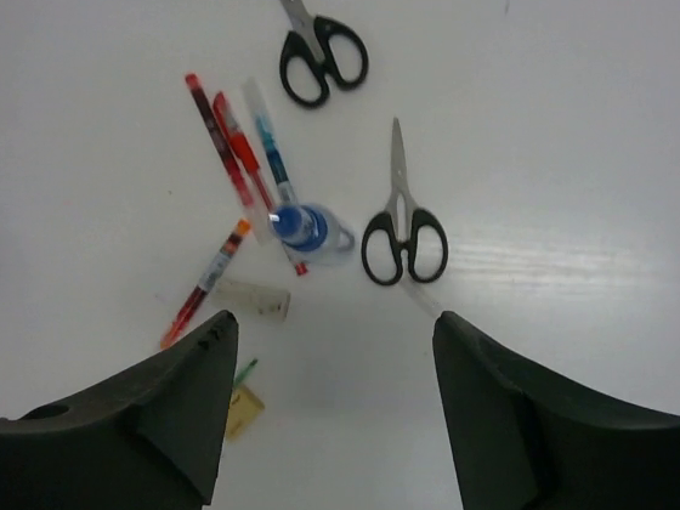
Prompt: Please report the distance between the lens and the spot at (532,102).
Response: 31.7 centimetres

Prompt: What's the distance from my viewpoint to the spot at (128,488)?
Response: 7.2 centimetres

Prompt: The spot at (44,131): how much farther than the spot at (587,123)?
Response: 7.2 centimetres

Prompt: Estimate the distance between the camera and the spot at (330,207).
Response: 33.8 centimetres

